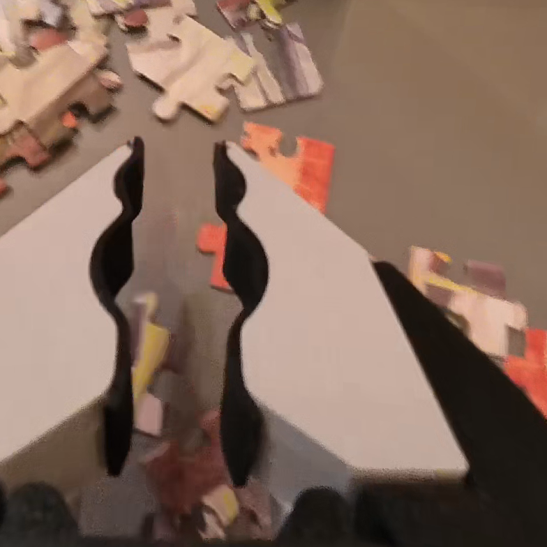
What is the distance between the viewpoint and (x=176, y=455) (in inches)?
6.92

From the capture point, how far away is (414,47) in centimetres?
22.8

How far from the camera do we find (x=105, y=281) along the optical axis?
9.5 cm

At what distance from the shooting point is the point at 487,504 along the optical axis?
0.07 meters

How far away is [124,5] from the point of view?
0.641ft

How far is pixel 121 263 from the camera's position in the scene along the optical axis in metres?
0.10

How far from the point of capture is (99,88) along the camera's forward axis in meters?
0.19

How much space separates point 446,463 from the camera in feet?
0.23
